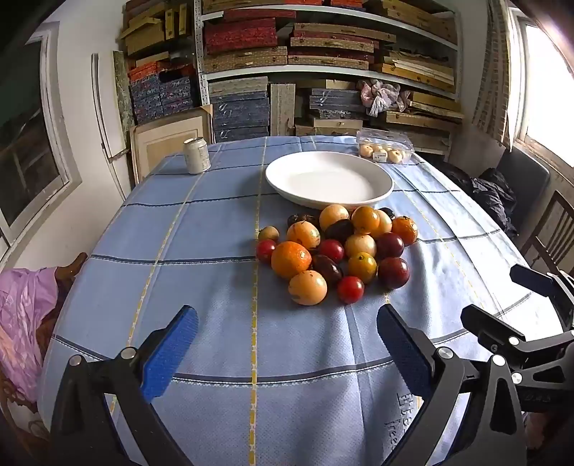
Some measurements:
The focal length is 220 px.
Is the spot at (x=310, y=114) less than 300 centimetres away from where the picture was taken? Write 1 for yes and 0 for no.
1
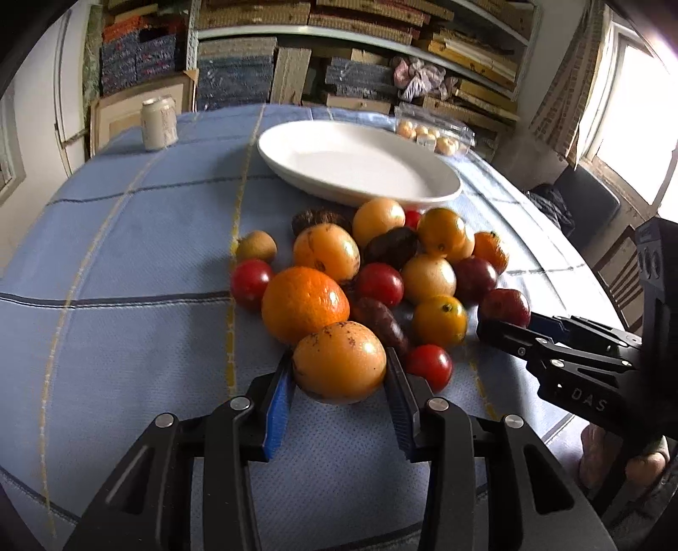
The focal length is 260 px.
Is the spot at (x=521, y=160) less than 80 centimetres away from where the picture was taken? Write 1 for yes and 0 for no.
0
